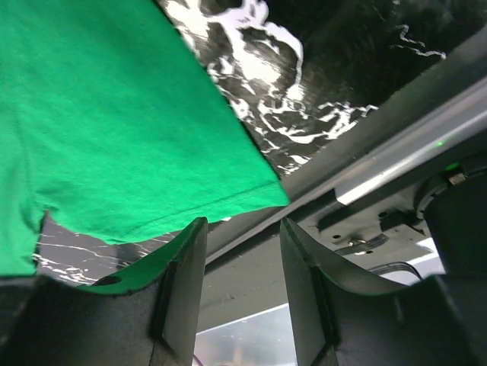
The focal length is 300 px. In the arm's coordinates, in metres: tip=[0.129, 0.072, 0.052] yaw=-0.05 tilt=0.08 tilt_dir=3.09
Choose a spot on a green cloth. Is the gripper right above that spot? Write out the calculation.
Green cloth: pixel (122, 141)
Where the gripper would land: (249, 159)
Error right in the image ≈ -0.073 m
Error up in the image ≈ 0.012 m
Image right, in the arm's axes = (cos(yaw), sin(yaw)) = (cos(-0.05), sin(-0.05)) = (0.999, -0.050)
Image up, in the arm's axes = (-sin(yaw), cos(yaw)) = (0.050, 0.999)
Move = error right × image right + error up × image up = -0.073 × (0.999, -0.050) + 0.012 × (0.050, 0.999) = (-0.072, 0.016) m
Goal = tip + move = (0.129, 0.072) + (-0.072, 0.016) = (0.057, 0.088) m
Length of the move = √((-0.072)² + 0.016²) = 0.074 m
Lined up (within 0.02 m)? 0.074 ≥ 0.02, so no
